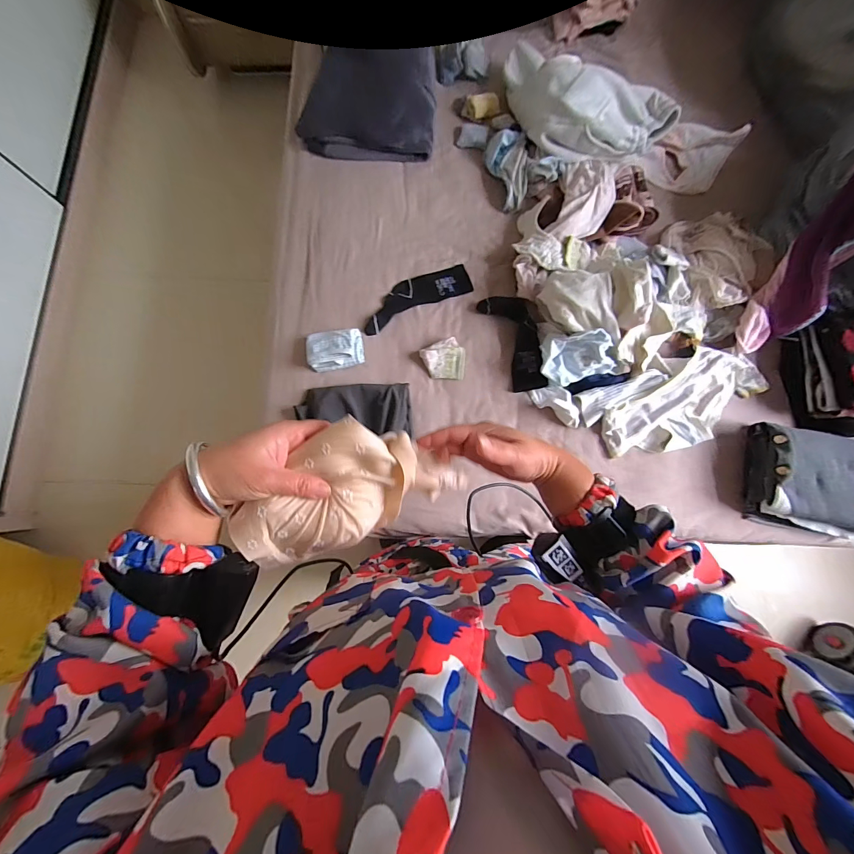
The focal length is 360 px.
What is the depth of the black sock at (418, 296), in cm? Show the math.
Edge pixels: (362, 328), (470, 279)
True span ≈ 29.1 cm
Span in the image = √((470 − 362)² + (328 − 279)²) = 119 px
Distance from the camera = focal length × true span / span in the image = 360 × 29.1 / 119 = 88.0 cm
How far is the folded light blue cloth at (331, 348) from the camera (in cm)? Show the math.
Edge pixels: (305, 355), (364, 347)
True span ≈ 13.7 cm
Span in the image = √((364 − 305)² + (355 − 347)²) = 60 px
Distance from the camera = focal length × true span / span in the image = 360 × 13.7 / 60 = 82.2 cm
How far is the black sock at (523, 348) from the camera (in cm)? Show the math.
Edge pixels: (497, 296), (538, 389)
True span ≈ 23.4 cm
Span in the image = √((538 − 497)² + (389 − 296)²) = 102 px
Distance from the camera = focal length × true span / span in the image = 360 × 23.4 / 102 = 82.6 cm
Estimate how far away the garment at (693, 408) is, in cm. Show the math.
Edge pixels: (612, 458), (730, 353)
True span ≈ 36.6 cm
Span in the image = √((730 − 612)² + (458 − 353)²) = 158 px
Distance from the camera = focal length × true span / span in the image = 360 × 36.6 / 158 = 83.4 cm
